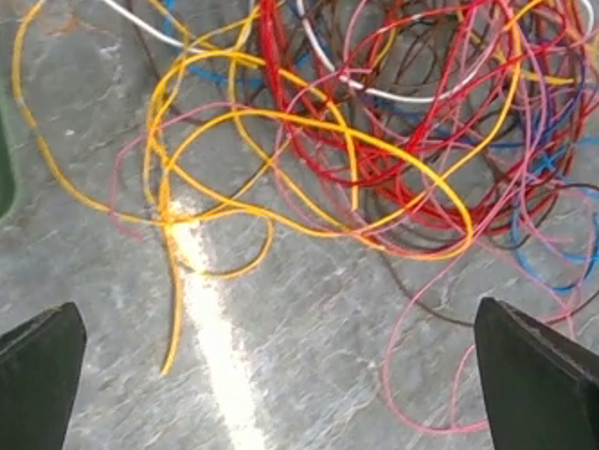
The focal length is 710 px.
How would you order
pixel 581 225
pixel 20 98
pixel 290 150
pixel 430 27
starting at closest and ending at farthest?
1. pixel 20 98
2. pixel 290 150
3. pixel 430 27
4. pixel 581 225

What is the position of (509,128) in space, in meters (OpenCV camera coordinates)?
(0.116, -0.053, 0.391)

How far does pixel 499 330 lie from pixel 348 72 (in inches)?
8.57

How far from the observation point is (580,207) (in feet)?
1.370

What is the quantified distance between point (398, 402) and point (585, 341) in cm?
13.3

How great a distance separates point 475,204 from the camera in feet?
1.260

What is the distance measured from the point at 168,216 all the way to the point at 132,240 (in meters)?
0.019

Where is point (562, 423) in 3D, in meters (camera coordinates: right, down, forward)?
(0.039, 0.030, 0.105)

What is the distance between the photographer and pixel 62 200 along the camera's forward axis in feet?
0.978

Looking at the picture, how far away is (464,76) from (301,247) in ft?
0.415

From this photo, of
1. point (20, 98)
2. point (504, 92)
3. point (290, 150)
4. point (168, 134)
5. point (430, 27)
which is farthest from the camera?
point (504, 92)

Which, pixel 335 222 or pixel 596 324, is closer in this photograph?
pixel 335 222

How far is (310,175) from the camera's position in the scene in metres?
0.344

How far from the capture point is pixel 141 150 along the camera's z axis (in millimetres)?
311

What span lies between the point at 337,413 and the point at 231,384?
0.060 metres

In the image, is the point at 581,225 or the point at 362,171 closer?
the point at 362,171

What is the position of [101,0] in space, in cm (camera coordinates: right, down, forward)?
(-8.5, -9.6, 30.1)

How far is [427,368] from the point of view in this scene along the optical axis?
14.85 inches

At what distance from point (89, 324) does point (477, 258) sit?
0.208 meters

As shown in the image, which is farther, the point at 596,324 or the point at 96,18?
the point at 596,324

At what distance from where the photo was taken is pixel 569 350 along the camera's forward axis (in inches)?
4.51

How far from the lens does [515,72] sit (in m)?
0.374

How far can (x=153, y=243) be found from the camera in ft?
1.033
